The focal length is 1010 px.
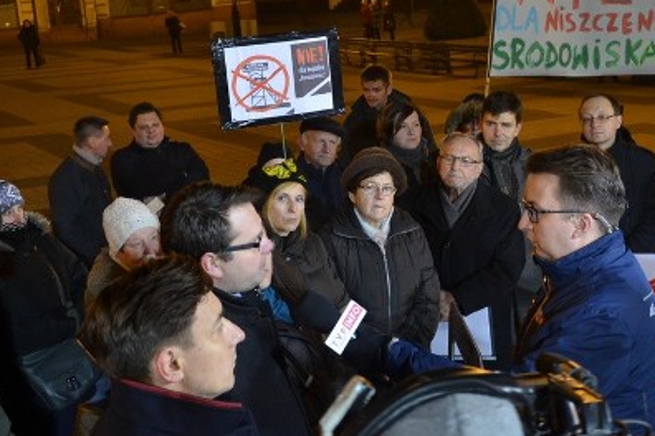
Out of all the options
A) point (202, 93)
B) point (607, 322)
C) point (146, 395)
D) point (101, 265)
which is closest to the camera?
point (146, 395)

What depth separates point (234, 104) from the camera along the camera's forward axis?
25.4 ft

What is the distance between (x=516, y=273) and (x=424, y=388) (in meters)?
4.09

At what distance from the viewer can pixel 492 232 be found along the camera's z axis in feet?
17.6

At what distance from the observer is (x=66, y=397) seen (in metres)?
4.68

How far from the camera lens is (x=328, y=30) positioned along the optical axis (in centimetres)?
782

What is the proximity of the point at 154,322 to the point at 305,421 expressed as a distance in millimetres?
835

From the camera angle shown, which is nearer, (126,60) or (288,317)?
(288,317)

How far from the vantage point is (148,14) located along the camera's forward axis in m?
49.8

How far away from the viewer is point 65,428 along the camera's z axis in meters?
4.92

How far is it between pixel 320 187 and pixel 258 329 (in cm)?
381

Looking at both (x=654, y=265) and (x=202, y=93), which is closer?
(x=654, y=265)

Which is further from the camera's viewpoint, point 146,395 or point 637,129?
point 637,129

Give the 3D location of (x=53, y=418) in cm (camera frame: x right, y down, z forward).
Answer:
(-128, 94, 492)

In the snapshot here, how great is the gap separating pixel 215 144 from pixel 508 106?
1001cm

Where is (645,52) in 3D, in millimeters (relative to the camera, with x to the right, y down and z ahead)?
(2349, -1222, 7245)

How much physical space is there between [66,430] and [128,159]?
3.64 meters

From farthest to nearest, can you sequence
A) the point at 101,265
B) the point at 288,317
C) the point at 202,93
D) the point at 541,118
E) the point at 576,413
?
1. the point at 202,93
2. the point at 541,118
3. the point at 101,265
4. the point at 288,317
5. the point at 576,413

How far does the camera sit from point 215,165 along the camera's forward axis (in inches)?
557

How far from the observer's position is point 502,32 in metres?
7.93

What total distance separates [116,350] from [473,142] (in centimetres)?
328

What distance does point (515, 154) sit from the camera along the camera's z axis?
634cm

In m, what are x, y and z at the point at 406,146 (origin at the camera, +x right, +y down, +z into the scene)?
(0.56, -0.51, 7.14)
